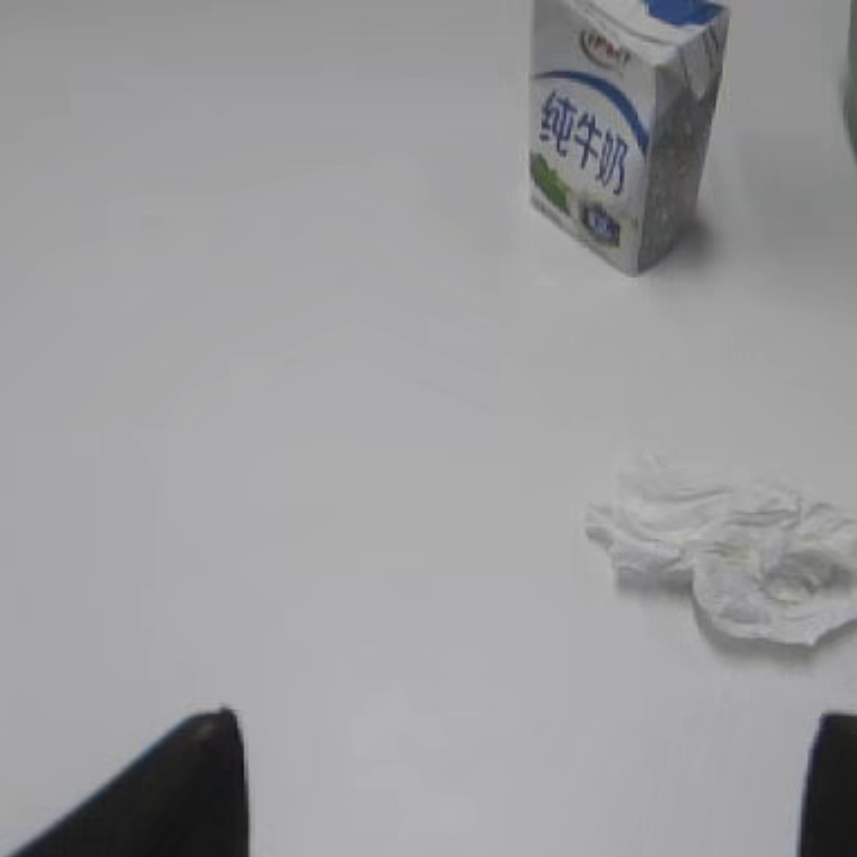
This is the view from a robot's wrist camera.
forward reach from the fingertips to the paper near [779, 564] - 9.7 inches
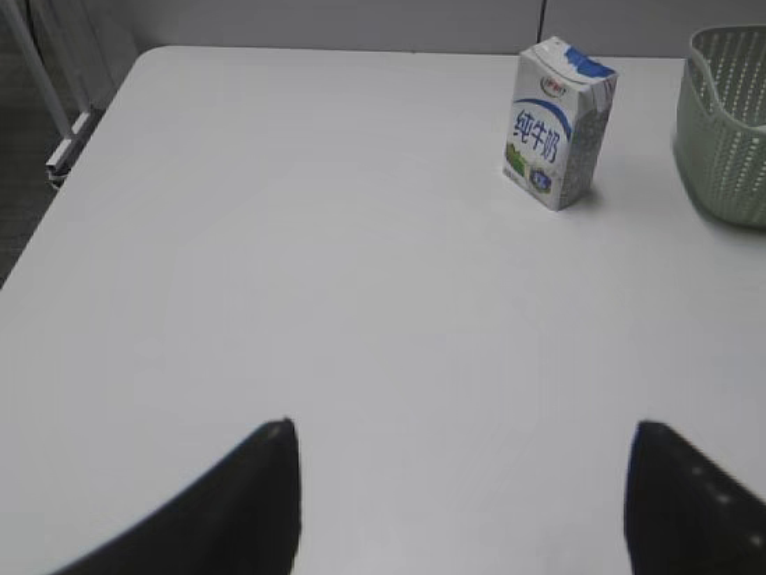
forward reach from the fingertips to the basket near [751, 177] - 14.7 inches
